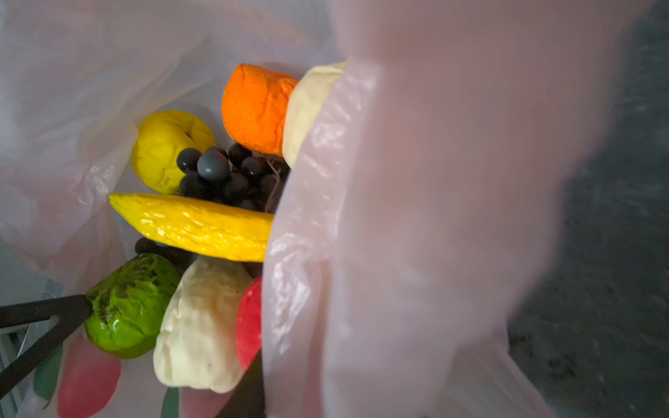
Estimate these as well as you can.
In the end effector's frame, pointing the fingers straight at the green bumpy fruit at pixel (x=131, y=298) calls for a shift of 13 centimetres to the left and 4 centimetres down.
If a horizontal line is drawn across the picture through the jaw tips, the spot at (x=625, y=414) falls below it.
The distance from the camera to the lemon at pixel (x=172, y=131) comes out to 18 centimetres.
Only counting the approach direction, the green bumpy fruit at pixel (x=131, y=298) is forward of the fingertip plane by 6 centimetres.
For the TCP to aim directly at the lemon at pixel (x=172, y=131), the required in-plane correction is 11 centimetres to the left and 6 centimetres up.
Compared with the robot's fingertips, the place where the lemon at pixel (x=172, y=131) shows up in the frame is higher.
